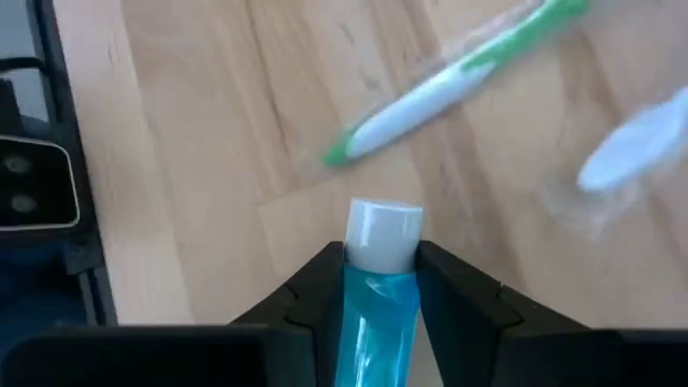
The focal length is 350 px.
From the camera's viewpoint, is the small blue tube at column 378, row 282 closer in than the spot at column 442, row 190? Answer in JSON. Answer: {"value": true}
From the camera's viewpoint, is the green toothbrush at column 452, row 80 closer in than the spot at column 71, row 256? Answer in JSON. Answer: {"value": true}
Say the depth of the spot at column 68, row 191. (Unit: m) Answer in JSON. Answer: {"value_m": 0.163}
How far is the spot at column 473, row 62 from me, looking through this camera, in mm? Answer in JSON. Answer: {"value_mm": 123}
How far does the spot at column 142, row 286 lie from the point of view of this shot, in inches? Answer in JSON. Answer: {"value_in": 6.5}
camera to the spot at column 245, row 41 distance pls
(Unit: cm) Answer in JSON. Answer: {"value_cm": 15.7}
